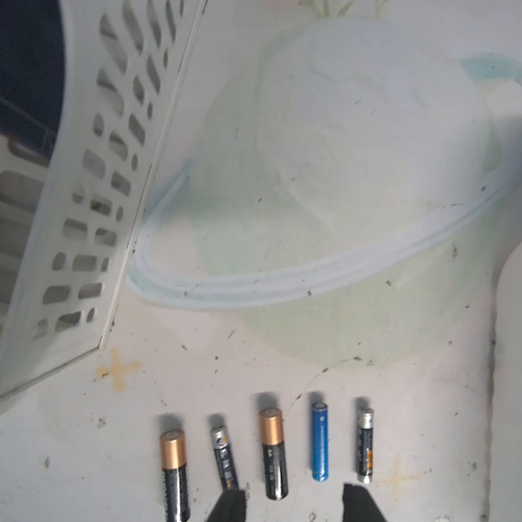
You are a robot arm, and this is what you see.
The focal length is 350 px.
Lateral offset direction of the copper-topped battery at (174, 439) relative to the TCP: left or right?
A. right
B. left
B. left

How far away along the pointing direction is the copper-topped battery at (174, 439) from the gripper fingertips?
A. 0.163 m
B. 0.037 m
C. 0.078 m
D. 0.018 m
C. 0.078 m

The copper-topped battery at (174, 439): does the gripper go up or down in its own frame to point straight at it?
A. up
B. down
B. down

